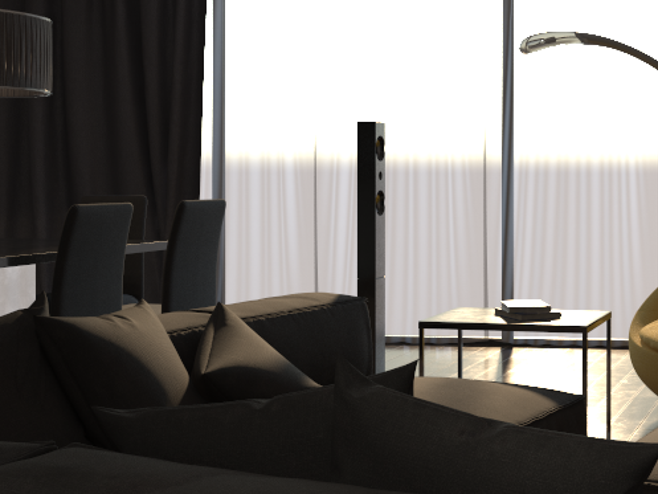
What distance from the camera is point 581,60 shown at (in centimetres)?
704

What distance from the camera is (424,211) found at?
7403 millimetres

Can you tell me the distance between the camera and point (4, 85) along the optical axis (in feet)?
16.3

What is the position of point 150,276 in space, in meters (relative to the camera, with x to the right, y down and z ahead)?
(-1.10, 0.18, 7.87)

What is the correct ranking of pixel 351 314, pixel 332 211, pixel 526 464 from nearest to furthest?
pixel 526 464, pixel 351 314, pixel 332 211

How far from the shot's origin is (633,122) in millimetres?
6962

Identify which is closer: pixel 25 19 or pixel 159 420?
pixel 159 420

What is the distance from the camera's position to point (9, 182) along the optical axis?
799cm

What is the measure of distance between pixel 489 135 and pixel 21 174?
3.00 m

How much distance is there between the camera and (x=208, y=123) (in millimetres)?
7772

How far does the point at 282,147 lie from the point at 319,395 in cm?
593

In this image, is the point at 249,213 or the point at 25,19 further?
the point at 249,213

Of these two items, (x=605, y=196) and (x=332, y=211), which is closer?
(x=605, y=196)

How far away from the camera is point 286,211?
7644 millimetres

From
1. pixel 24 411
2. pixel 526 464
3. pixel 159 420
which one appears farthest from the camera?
pixel 24 411

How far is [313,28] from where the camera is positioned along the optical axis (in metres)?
7.56

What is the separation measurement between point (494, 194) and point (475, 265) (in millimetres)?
464

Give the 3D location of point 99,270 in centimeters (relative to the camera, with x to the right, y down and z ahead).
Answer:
(-82, 8, 461)

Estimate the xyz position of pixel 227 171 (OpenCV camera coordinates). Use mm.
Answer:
(-633, -488, 7779)

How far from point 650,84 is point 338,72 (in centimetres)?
200

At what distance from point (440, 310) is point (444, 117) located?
47.9 inches

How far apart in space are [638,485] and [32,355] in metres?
1.59

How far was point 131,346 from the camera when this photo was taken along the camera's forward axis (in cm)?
287
